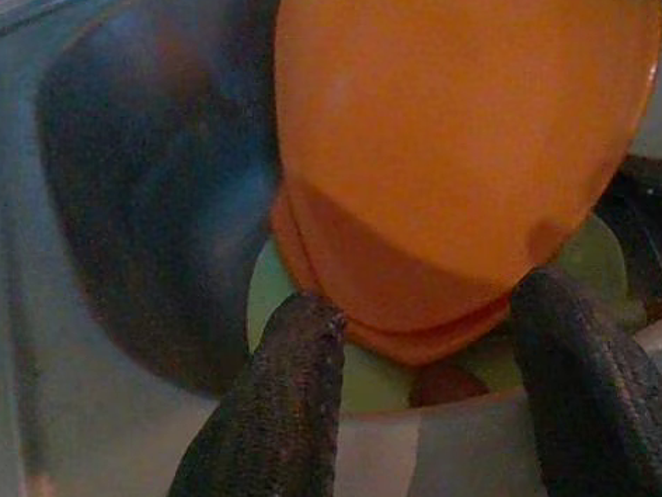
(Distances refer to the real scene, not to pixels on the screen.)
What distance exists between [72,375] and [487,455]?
107mm

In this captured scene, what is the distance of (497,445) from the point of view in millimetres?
99

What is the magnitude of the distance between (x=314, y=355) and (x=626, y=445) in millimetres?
42

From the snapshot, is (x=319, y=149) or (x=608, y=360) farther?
(x=319, y=149)

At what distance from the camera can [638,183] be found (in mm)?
362

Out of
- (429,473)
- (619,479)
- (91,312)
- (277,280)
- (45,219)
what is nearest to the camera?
(619,479)

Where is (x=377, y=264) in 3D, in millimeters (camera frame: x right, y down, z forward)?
(25, 9, 300)

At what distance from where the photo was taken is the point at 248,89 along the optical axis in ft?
1.325

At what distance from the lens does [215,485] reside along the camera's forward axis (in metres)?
0.061

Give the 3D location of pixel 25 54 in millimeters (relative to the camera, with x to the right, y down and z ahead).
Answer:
(-164, -104, 327)

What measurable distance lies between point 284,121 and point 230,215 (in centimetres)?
8.1

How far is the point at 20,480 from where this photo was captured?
12.9 centimetres

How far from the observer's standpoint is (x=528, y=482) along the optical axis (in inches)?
3.59

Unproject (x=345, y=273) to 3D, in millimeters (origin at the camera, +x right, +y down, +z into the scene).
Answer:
(8, 14, 316)

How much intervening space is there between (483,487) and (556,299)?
0.035m

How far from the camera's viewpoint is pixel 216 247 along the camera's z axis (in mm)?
388

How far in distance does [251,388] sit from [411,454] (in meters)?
0.045

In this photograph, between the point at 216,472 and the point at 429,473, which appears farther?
the point at 429,473

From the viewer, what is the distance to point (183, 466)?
6.5cm

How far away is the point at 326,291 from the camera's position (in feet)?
1.086

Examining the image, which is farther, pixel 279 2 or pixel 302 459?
pixel 279 2

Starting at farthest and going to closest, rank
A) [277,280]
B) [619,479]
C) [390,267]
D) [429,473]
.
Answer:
[277,280] > [390,267] > [429,473] > [619,479]

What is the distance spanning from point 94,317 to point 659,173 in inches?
12.44
